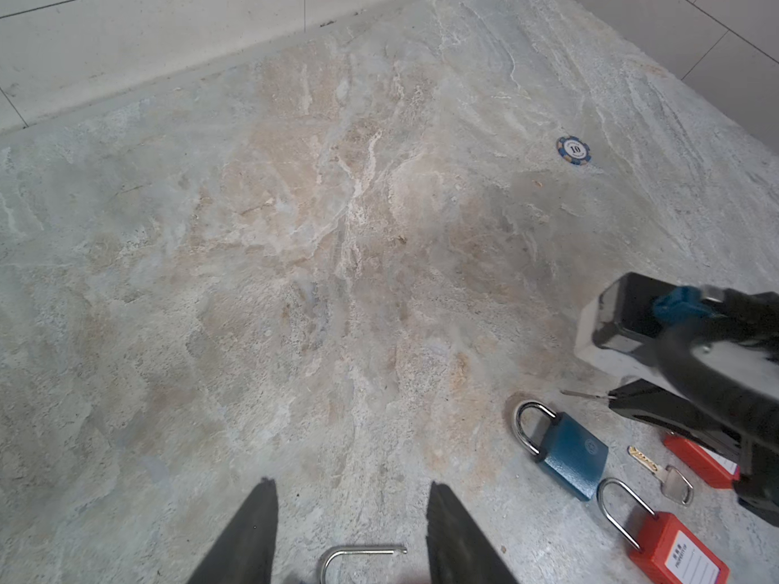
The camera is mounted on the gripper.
**In the camera's view, which way would the blue padlock at 570,454 need to slide to line up with the red padlock at 690,574: left or right?**
right

**Should someone who says the blue padlock at 570,454 appears left of the gripper in the wrist camera view be corrected?**
yes

**Camera's-eye view: which sideways move, right or left, would carry the gripper clear of the red padlock at 690,574?**
left

